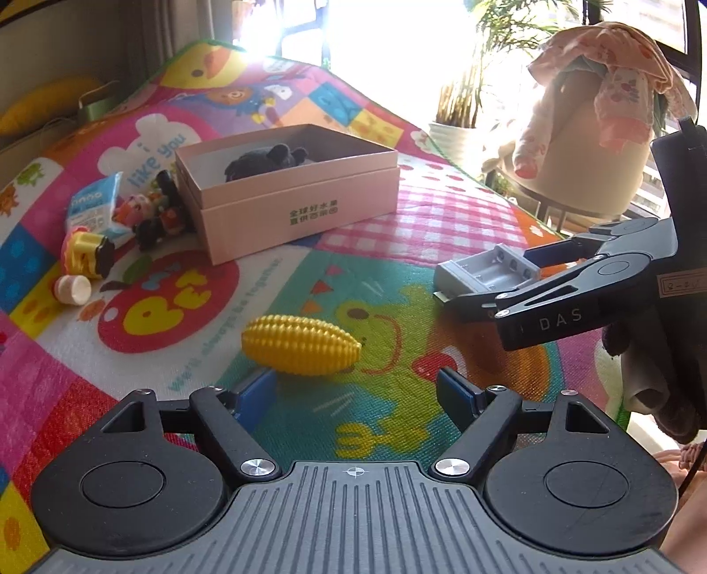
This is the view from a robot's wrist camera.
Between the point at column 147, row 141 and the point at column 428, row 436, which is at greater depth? the point at column 147, row 141
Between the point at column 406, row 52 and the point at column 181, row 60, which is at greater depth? the point at column 406, row 52
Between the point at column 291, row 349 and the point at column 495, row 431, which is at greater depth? the point at column 291, row 349
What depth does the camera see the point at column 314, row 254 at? 10.9 inches
